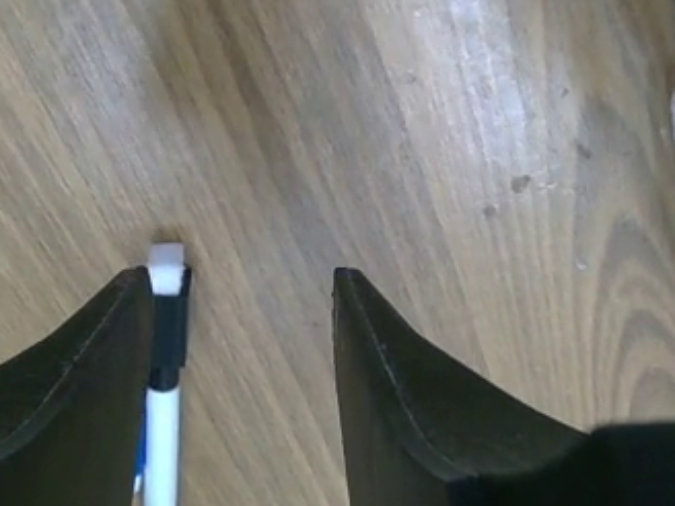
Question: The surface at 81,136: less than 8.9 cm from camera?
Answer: no

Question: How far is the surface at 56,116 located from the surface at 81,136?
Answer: The surface at 56,116 and the surface at 81,136 sit about 0.7 cm from each other.

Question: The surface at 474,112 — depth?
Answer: Relative to the camera, the surface at 474,112 sits at a depth of 19.2 cm.

